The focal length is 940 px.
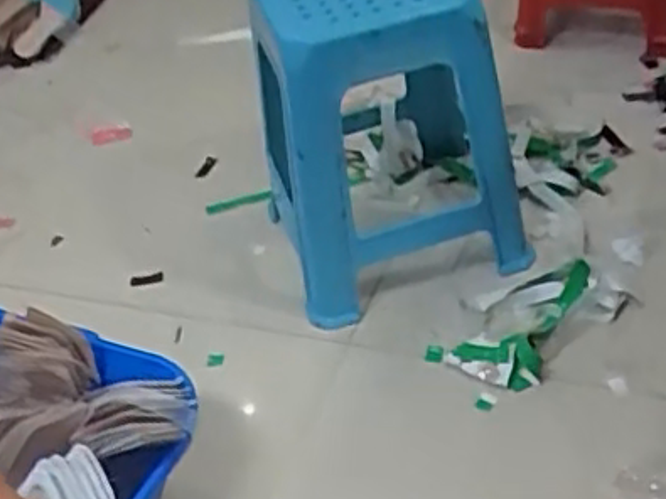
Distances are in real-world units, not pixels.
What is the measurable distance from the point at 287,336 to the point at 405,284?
20.3 centimetres

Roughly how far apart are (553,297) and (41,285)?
0.914 meters

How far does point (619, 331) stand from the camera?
135.3 centimetres

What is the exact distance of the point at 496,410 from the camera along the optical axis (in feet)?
4.196

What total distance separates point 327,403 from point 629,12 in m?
1.079

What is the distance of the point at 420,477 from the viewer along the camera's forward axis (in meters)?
1.235

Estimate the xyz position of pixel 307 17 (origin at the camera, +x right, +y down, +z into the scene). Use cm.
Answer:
(-3.5, -32.9, 134.1)

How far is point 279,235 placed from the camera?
162.0cm

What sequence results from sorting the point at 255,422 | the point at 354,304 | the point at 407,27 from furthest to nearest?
1. the point at 354,304
2. the point at 255,422
3. the point at 407,27

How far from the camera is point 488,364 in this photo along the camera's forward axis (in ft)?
4.337

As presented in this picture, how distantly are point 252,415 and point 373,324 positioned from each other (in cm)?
22.7

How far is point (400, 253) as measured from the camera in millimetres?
1441

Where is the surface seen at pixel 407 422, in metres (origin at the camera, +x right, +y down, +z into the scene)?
(0.104, 0.242, 1.310)

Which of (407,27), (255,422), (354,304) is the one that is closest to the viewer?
(407,27)

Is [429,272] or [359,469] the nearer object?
[359,469]

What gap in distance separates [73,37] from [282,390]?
110.9 centimetres

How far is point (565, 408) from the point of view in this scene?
1284 millimetres

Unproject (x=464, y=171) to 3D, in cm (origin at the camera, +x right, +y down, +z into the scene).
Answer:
(23.2, -13.8, 164.5)

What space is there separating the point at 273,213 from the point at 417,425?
507 mm

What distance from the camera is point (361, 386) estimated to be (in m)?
1.366

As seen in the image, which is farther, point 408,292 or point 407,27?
point 408,292

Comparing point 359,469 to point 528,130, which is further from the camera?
point 528,130

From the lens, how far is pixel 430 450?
1262 millimetres
